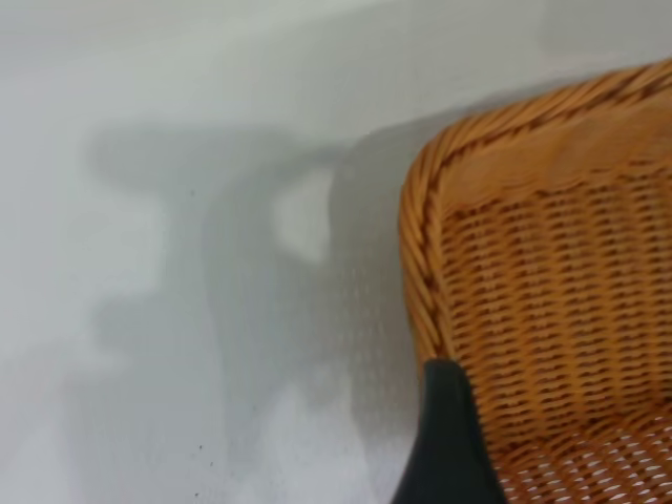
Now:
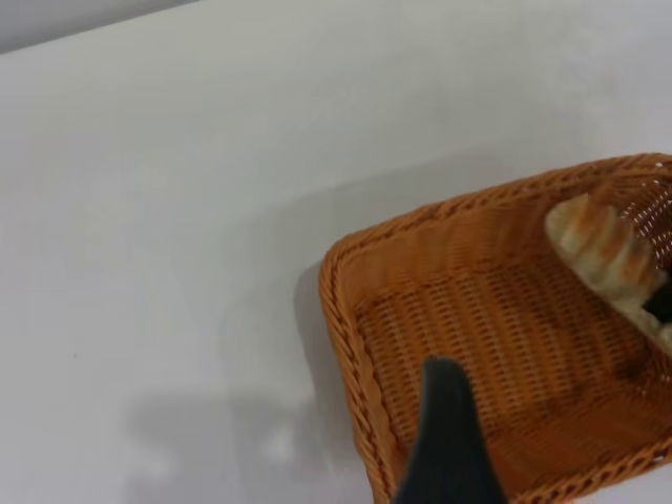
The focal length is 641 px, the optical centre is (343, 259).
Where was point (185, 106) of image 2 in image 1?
out of view
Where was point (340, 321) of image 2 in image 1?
[429, 274]
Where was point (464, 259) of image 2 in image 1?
[614, 158]
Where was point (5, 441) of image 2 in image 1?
out of view
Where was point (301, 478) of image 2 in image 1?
[313, 445]
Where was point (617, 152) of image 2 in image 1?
out of view
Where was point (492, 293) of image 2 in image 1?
[637, 212]
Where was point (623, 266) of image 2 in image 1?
out of view
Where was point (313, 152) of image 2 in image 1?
out of view
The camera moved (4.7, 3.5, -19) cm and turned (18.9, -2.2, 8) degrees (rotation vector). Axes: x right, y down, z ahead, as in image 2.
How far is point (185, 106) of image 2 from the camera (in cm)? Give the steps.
In image 1: out of view, so can't triangulate
Depth by eye ≈ 52.6 cm
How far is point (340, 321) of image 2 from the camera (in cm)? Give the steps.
In image 1: (429, 274)
Lens distortion: small
Corrected for the turn = (429, 274) rotated by (-18.9, 2.2, -8) degrees = (477, 480)
Parallax in y = 480 - 321 = 159 px
Pixels from centre = 480 - 259 = 221 px
Depth = (focal length · move down - pixels from centre · move ahead) / parallax = (641 · 3.5 - 221 · (-19)) / 159 = (2243.5 - (-4199)) / 159 = 6442.5 / 159 = 40.5 cm
